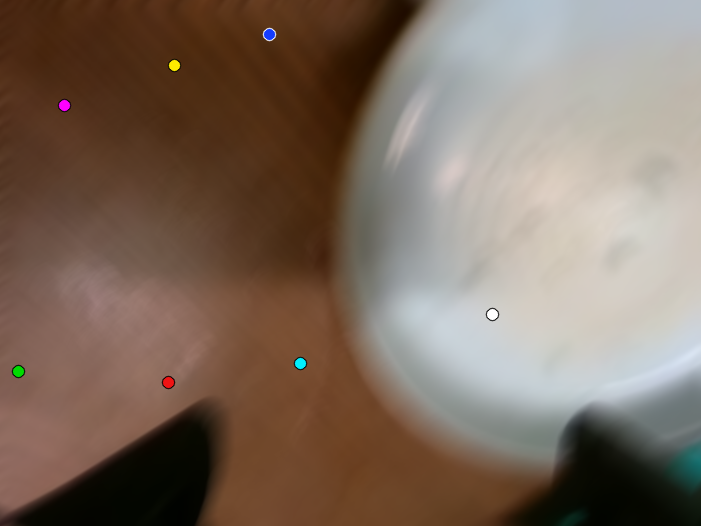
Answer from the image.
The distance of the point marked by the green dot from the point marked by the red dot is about 0.05m.
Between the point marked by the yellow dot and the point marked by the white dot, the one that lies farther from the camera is the point marked by the white dot.
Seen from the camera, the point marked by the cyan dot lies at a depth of 0.18m.
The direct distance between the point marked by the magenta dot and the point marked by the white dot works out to 0.15m.
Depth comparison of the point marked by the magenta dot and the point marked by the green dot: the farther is the point marked by the green dot.
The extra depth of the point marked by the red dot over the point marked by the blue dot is 0.04m.
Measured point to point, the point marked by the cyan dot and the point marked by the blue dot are 0.11m apart.
